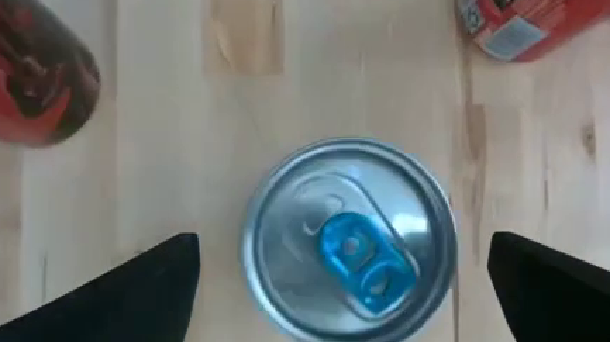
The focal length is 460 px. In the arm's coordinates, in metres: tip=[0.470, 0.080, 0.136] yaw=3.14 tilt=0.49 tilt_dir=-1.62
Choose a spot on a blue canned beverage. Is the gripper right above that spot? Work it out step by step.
Blue canned beverage: pixel (350, 244)
Where the gripper would land: (356, 256)
Offset right in the picture ~ -0.002 m
Offset up in the picture ~ 0.003 m
Picture right, in the arm's axes = (cos(yaw), sin(yaw)) = (cos(3.14), sin(3.14)) = (-1.000, 0.002)
Picture up, in the arm's axes = (-sin(yaw), cos(yaw)) = (-0.002, -1.000)
Move = offset right * picture right + offset up * picture up = -0.002 * (-1.000, 0.002) + 0.003 * (-0.002, -1.000) = (0.002, -0.003) m
Goal = tip + move = (0.470, 0.080) + (0.002, -0.003) = (0.472, 0.077) m
Length of the move = sqrt(0.002**2 + (-0.003)**2) = 0.004 m
Lined up (within 0.02 m)? 0.004 < 0.02, so yes
